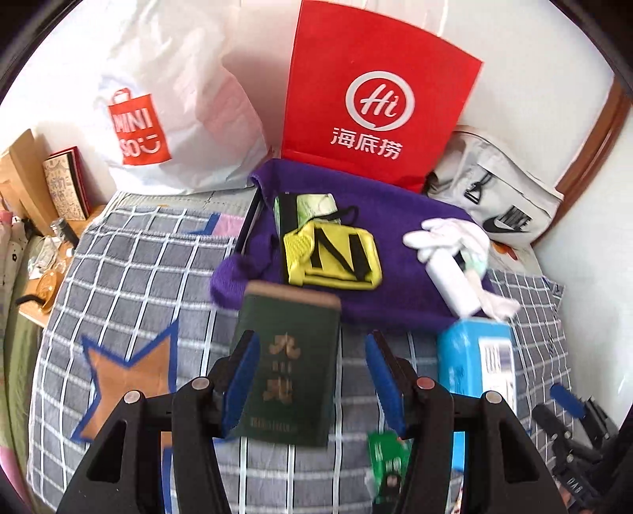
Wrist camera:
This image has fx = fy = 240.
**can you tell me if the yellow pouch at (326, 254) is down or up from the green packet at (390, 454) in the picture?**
up

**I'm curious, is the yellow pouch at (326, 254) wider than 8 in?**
nope

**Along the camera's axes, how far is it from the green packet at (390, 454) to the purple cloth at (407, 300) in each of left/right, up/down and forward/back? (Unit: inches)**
1.6 in right, then 5.4 in up, then 3.9 in forward

